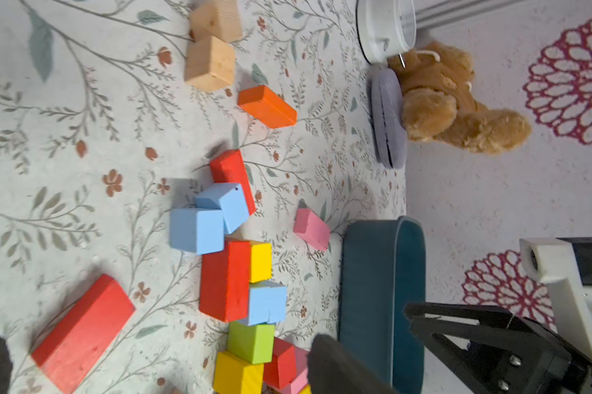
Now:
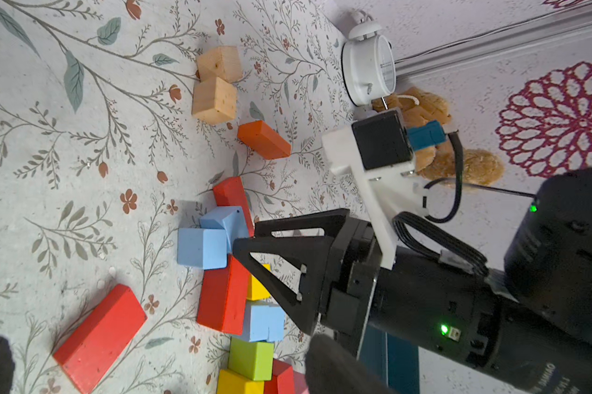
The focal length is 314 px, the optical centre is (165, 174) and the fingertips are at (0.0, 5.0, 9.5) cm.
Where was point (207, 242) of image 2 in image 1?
[201, 225]
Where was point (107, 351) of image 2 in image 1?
[92, 345]
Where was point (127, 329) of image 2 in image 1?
[114, 321]
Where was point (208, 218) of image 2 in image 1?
[204, 196]
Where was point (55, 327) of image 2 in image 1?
[32, 325]
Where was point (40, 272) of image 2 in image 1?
[11, 268]
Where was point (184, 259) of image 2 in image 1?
[177, 242]
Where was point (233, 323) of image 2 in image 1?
[231, 308]
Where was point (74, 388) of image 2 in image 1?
[55, 386]
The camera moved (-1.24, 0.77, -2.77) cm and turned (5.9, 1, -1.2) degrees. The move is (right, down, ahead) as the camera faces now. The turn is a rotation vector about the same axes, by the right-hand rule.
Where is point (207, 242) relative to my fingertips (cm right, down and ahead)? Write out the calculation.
In image 1: (201, 225)
Lens distortion: small, but non-square pixels can throw off triangulation
Depth by eye ≈ 25.8 cm
Right of the camera ≈ 3.4 cm
Down from the camera ≈ 5.3 cm
From the fingertips = (right, down, depth) - fingertips = (3.4, 5.3, 25.8) - (0.0, 5.0, 9.5) = (3.4, 0.3, 16.3) cm
Would closing now pinch that exact spot? no
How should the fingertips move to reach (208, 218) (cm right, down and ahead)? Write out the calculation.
In image 1: (204, 196)
Lens distortion: small, but non-square pixels can throw off triangulation
Depth by eye ≈ 28.0 cm
Right of the camera ≈ 3.8 cm
Down from the camera ≈ 3.7 cm
From the fingertips = (right, down, depth) - fingertips = (3.8, 3.7, 28.0) - (0.0, 5.0, 9.5) = (3.8, -1.3, 18.5) cm
Would closing now pinch that exact spot? no
